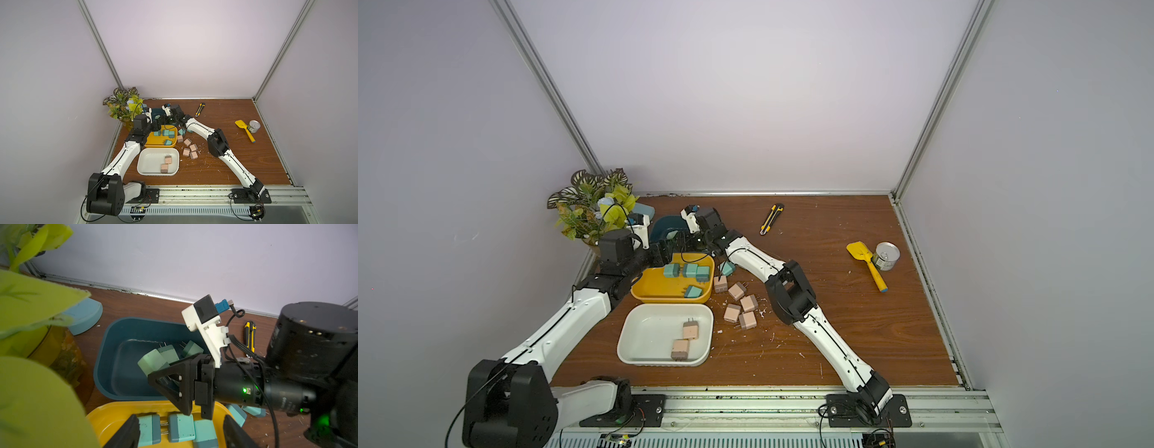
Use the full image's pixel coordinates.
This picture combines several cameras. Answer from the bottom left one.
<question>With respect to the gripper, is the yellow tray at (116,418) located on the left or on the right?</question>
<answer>Left</answer>
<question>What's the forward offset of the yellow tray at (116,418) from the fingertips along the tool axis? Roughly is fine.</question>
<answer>8 centimeters</answer>
